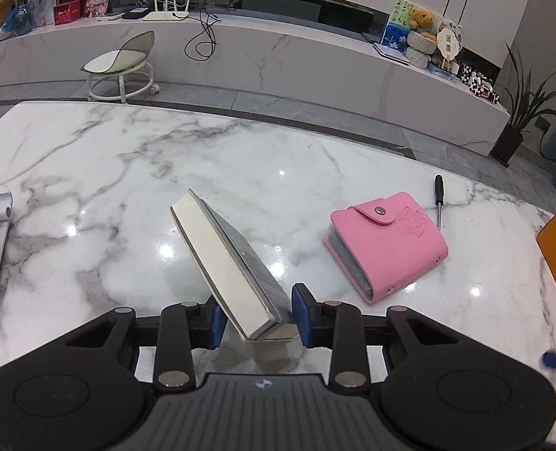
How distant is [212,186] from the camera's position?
25.7 cm

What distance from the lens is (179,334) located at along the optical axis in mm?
81

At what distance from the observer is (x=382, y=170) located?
323mm

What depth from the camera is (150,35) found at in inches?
35.84

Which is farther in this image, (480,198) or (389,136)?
(389,136)

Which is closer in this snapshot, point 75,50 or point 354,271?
point 354,271

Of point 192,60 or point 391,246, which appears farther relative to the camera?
point 192,60

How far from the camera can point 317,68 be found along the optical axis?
1145mm

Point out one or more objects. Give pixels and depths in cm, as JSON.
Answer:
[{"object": "pink snap card holder", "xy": [386, 249], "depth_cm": 21.8}, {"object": "marble table", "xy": [141, 145], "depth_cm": 27.7}, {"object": "flat silver-grey box", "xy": [221, 253], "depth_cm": 13.0}, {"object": "small white stool", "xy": [121, 68], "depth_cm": 87.9}, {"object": "small black-handled screwdriver", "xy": [439, 201], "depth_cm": 30.0}]

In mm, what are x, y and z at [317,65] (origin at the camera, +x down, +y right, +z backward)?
(-671, 172, -1131)

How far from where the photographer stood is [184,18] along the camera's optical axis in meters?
1.01

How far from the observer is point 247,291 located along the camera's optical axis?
0.400ft

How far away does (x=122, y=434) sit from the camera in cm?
4.0

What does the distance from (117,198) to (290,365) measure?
0.619 feet

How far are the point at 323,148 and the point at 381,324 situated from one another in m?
0.26

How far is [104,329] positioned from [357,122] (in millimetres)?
1323

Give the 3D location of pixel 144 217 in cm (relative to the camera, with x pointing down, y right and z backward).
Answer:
(-0.6, -10.6, -22.2)

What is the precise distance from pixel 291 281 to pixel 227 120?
0.21 m
